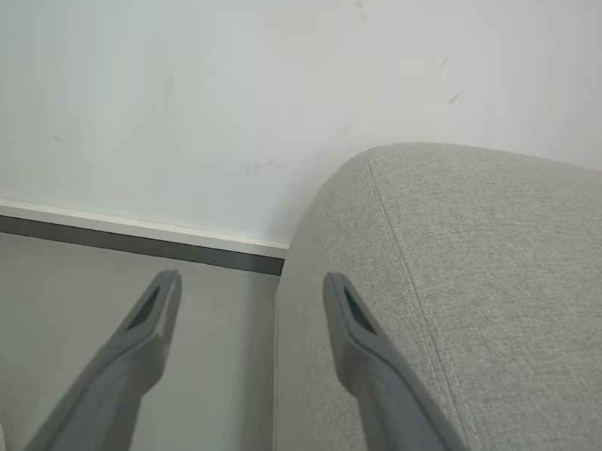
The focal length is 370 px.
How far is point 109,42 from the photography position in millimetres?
419

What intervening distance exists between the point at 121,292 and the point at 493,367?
0.53 meters

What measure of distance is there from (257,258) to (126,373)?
55.7 cm

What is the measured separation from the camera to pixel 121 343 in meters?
0.07

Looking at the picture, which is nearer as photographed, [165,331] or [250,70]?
[165,331]

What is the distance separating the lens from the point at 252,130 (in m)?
0.49

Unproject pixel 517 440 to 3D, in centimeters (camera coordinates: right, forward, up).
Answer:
(8.6, 14.4, -8.5)

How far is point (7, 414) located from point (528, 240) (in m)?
0.54

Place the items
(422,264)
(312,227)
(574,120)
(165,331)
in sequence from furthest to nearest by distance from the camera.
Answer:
(574,120)
(312,227)
(422,264)
(165,331)

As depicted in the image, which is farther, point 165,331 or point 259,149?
point 259,149

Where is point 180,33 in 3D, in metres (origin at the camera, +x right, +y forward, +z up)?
(-0.139, 0.421, 0.221)

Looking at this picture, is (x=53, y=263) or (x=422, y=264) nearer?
(x=422, y=264)

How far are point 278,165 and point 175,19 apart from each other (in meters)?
0.21

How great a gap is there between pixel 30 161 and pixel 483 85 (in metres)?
0.62

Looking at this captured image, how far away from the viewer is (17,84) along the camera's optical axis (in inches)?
17.18

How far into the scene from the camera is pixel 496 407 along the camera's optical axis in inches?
6.10

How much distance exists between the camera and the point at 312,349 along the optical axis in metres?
0.26

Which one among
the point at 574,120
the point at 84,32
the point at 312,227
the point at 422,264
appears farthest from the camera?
the point at 574,120

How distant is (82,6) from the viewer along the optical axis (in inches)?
15.54

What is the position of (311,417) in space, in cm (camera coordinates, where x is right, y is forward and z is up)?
(0.7, 22.7, -12.4)

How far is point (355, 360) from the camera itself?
0.257ft

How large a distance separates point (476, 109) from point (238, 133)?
11.96 inches

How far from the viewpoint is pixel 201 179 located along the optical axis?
534mm
